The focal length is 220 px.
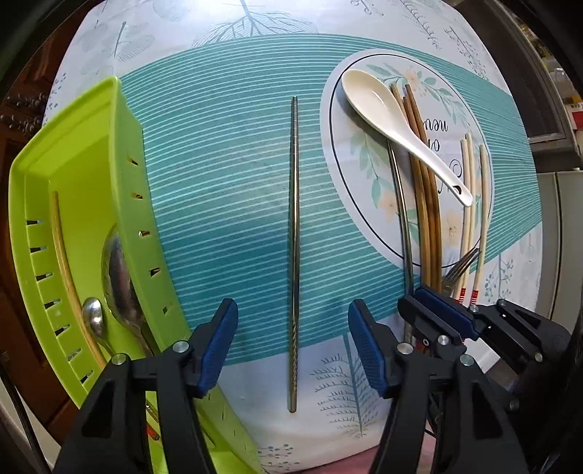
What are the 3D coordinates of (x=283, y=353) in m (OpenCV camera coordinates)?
(-0.004, 0.076, 0.144)

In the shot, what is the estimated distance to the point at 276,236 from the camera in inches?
5.28

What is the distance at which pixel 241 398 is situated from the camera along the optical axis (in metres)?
0.14

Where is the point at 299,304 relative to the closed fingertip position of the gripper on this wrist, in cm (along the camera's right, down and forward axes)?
(0.6, 0.4, 1.1)

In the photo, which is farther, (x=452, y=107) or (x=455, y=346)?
(x=452, y=107)

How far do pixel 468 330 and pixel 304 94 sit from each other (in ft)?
0.61

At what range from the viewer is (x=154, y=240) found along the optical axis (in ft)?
0.36

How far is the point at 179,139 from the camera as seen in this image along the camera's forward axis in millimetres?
118

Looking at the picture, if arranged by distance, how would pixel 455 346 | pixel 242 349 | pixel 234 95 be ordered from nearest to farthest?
pixel 455 346
pixel 234 95
pixel 242 349

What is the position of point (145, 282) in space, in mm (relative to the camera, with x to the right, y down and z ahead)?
(-64, 17, 83)

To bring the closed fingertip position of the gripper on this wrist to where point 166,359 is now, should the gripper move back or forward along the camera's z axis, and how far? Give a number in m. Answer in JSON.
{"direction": "back", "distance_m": 0.066}

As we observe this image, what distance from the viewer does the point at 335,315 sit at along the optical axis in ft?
0.48

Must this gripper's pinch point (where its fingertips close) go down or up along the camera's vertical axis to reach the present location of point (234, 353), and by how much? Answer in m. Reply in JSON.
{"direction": "down", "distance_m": 0.040}

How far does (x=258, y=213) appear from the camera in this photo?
0.13 m

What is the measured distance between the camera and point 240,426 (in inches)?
5.29

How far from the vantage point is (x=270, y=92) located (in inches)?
4.79

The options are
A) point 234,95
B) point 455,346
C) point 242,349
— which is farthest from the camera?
point 242,349

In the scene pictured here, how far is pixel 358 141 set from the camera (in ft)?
0.45

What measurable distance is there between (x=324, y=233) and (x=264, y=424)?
171 millimetres

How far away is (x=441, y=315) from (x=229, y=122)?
0.19m

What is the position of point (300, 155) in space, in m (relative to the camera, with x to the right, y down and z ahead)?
(0.007, -0.056, 0.132)

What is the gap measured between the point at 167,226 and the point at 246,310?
72mm

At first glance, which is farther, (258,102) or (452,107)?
(452,107)

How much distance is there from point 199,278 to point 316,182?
0.09 metres

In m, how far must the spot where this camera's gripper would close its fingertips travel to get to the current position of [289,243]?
0.04

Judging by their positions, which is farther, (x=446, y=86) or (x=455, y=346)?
(x=446, y=86)

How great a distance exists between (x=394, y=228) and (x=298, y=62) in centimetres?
13.9
